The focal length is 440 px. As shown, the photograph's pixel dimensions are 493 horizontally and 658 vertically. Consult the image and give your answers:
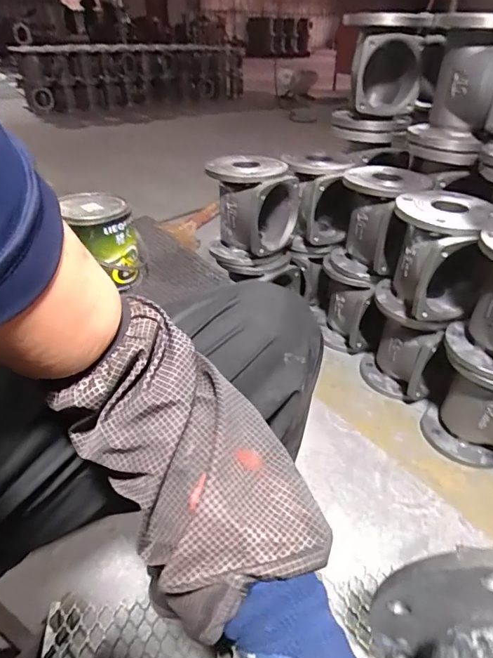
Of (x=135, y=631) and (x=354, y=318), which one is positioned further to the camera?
(x=354, y=318)

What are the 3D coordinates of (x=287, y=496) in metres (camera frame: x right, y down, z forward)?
(0.026, 0.106, 0.270)

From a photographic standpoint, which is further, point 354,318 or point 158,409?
point 354,318

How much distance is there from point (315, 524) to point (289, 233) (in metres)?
0.859

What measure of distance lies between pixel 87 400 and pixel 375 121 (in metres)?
1.039

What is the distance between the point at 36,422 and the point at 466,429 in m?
0.740

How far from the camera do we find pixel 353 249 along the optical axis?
1003 millimetres

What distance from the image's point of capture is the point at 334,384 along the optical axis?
3.259 feet

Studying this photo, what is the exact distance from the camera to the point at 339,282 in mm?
1032

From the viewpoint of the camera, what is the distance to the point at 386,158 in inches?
42.46

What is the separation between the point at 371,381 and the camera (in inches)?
39.17

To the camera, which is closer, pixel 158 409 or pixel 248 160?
pixel 158 409

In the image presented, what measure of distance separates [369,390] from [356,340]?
0.479 feet

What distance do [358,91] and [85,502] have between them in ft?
3.333

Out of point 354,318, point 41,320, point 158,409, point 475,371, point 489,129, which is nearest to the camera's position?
point 41,320

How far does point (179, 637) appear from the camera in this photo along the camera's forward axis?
1.841 ft

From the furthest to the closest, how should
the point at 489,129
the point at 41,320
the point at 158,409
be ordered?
1. the point at 489,129
2. the point at 158,409
3. the point at 41,320

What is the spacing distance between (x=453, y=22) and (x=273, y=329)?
78.3 cm

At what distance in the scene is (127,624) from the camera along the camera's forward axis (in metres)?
0.571

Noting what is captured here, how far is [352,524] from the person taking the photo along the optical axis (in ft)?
2.292

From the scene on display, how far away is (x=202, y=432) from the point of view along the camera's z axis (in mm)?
286

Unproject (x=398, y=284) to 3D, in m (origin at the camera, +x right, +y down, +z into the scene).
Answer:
(0.294, -0.081, 0.861)

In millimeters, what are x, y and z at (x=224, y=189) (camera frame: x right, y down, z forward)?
(-49, -307, 1031)
